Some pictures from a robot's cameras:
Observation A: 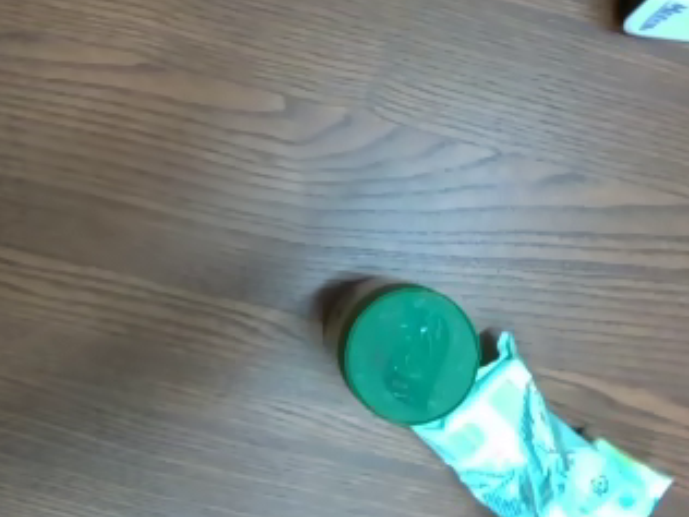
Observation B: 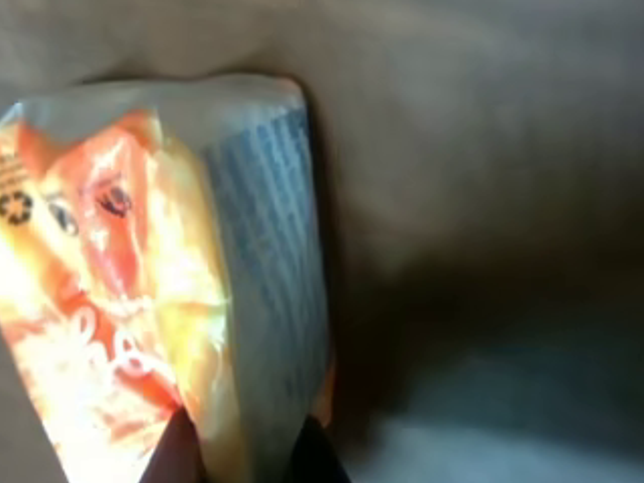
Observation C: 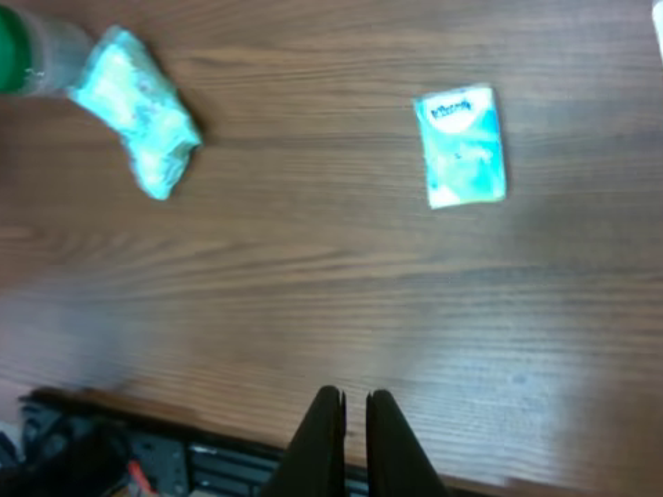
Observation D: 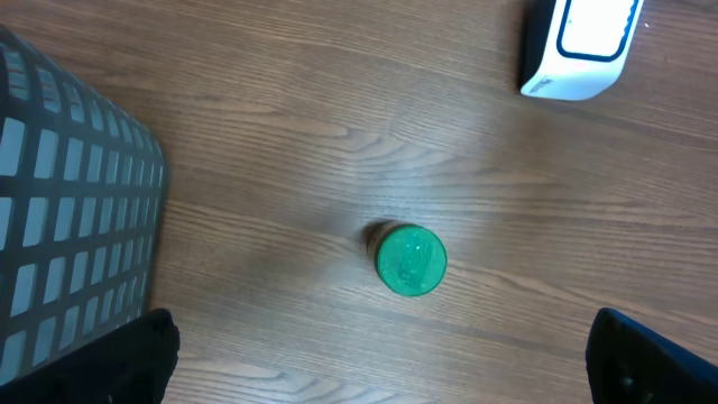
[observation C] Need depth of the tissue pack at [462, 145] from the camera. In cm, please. 28.4 centimeters.
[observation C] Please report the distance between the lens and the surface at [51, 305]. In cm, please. 52.9 centimeters.
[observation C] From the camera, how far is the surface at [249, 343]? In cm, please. 42.8 centimeters.
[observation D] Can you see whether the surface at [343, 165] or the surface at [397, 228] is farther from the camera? The surface at [343, 165].
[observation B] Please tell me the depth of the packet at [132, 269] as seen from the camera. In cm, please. 7.9 centimeters.
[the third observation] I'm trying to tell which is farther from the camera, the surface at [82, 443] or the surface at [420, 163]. The surface at [82, 443].
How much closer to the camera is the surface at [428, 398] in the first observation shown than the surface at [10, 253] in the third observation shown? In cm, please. 19.8 centimeters.
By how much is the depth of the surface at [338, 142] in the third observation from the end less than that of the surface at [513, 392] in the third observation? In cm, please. 25.8 centimeters.
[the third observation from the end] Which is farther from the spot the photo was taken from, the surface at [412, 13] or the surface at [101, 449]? The surface at [101, 449].
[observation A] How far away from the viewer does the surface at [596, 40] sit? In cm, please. 43.6 centimeters.
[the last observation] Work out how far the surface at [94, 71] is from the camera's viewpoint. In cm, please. 39.6 centimeters.
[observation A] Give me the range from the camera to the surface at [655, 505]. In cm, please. 44.5 centimeters.
